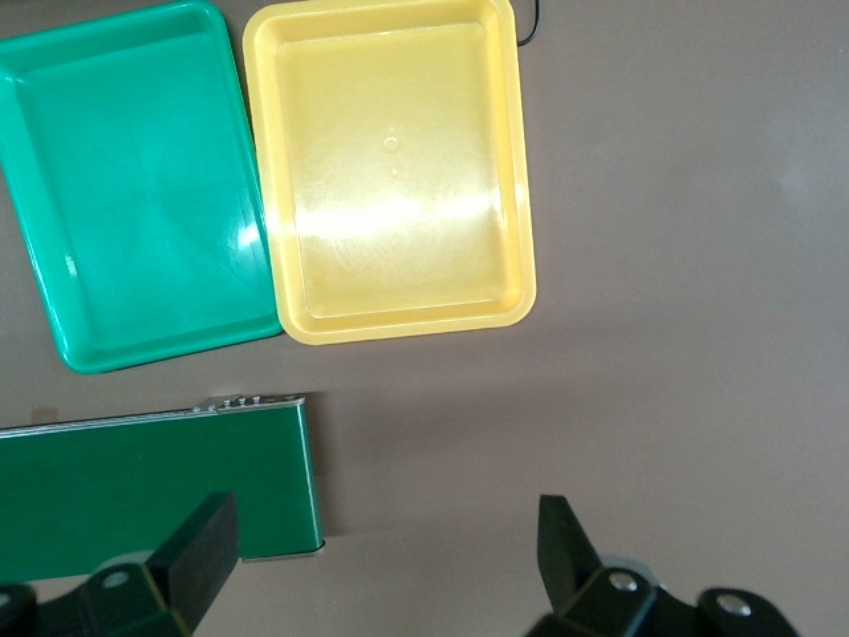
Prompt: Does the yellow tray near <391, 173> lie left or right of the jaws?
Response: left

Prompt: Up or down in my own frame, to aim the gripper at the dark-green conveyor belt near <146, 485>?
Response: down

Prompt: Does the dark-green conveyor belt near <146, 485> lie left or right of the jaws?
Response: left

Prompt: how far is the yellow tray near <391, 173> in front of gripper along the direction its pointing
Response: 39.3 centimeters

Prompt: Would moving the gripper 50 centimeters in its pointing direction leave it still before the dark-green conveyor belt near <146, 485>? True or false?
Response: false

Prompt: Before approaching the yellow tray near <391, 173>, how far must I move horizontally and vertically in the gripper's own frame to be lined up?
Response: 2.3 centimeters left, 16.9 centimeters up

